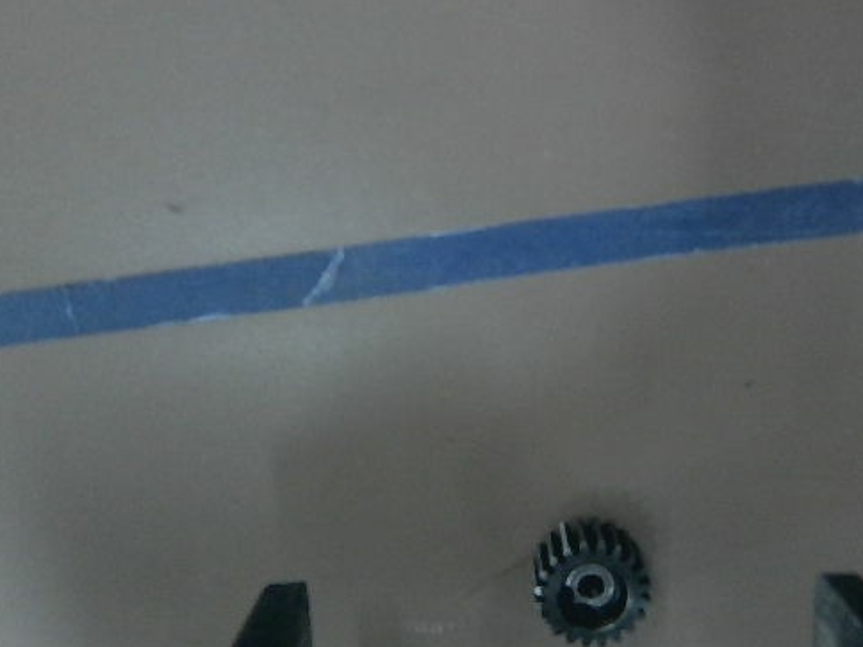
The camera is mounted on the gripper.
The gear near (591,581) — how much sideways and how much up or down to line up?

0.7 centimetres right, 0.3 centimetres up

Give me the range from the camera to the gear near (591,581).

Roughly 15.9 centimetres

